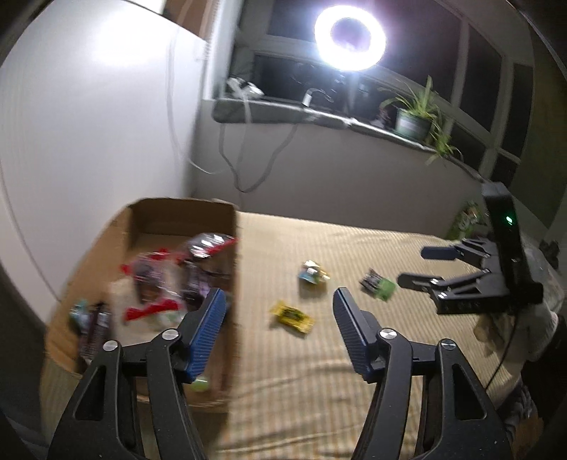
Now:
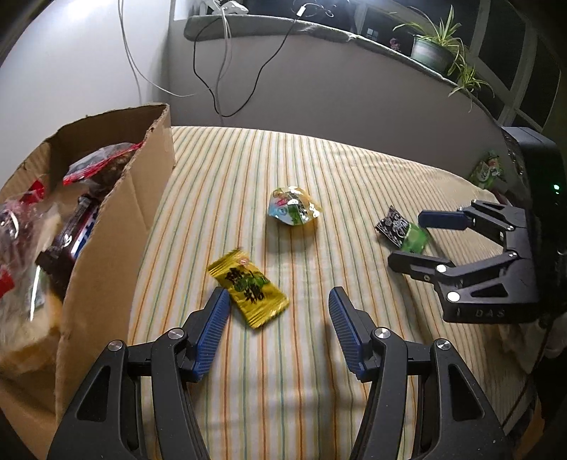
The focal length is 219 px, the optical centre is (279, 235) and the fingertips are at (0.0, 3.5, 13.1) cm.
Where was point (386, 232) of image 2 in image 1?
[366, 285]
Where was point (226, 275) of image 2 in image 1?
[282, 312]
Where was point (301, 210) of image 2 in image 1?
[317, 275]
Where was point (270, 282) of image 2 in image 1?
[304, 312]
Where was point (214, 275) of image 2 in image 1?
[275, 313]
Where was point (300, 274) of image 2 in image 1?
[319, 308]
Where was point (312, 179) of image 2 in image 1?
[321, 255]
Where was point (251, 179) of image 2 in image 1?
[285, 257]
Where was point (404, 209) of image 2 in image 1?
[380, 269]
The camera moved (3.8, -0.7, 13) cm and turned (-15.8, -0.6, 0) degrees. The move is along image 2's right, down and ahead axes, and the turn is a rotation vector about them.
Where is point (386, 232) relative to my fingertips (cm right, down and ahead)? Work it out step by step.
Match in image 1: (366, 285)
Lens distortion: small
Without the rotation = (366, 285) rotated by (15.8, 0.6, 0) degrees = (367, 224)
Disparity in x = 367 - 386 = -19 px
Pixels from centre = 367 - 279 = 88 px
Depth = (focal length * move right - pixels from centre * move ahead) / disparity = (219 * 3.8 - 88 * 13) / (-19) = (832.2 - 1144) / (-19) = -311.8 / (-19) = 16.4 cm
Right of the camera ≈ 8.8 cm
Down from the camera ≈ -0.2 cm
Offset = (right, down, depth) - fingertips = (8.8, -0.2, 16.4) - (0.0, 3.5, 13.1) = (8.8, -3.7, 3.3) cm
Between the fingers? no
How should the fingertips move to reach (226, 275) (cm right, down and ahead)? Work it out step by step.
Match in image 1: (282, 312)
Lens distortion: small
Without the rotation = (282, 312) rotated by (15.8, 0.6, 0) degrees = (284, 249)
Disparity in x = 284 - 226 = 58 px
Pixels from centre = 284 - 279 = 5 px
Depth = (focal length * move right - pixels from centre * move ahead) / disparity = (219 * 3.8 - 5 * 13) / 58 = (832.2 - 65) / 58 = 767.2 / 58 = 13.2 cm
Right of the camera = (x - centre x) * depth / focal length = (226 - 279) * 13.2 / 219 = -3.2 cm
Down from the camera = (y - centre y) * depth / focal length = (275 - 235) * 13.2 / 219 = 2.4 cm
Offset = (right, down, depth) - fingertips = (-3.2, 2.4, 13.2) - (0.0, 3.5, 13.1) = (-3.2, -1.1, 0.1) cm
Between the fingers? maybe
